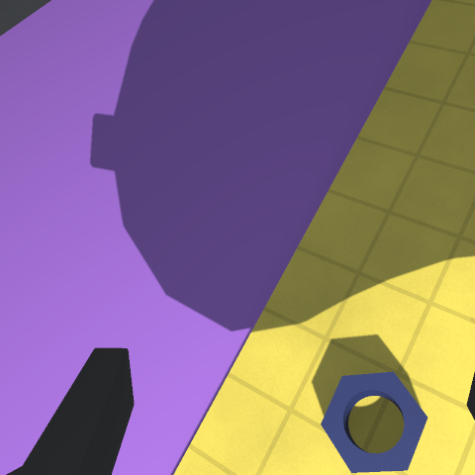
<question>Distance, please: fingertips to the nut.
A. 8.6 cm
B. 18.7 cm</question>
<answer>A.</answer>
<question>How far must I push the gripper forward so the fingertips line up with point (98, 227)?
A. 16.5 cm
B. 11.2 cm</question>
<answer>A.</answer>
<question>Are my finger tips less than 10 cm off from point (220, 7)?
A. Yes
B. No</question>
<answer>B.</answer>
<question>Which direction and how far sideways to align the fingertips with point (57, 125)?
A. 13.1 cm to the left
B. 13.1 cm to the right</question>
<answer>A.</answer>
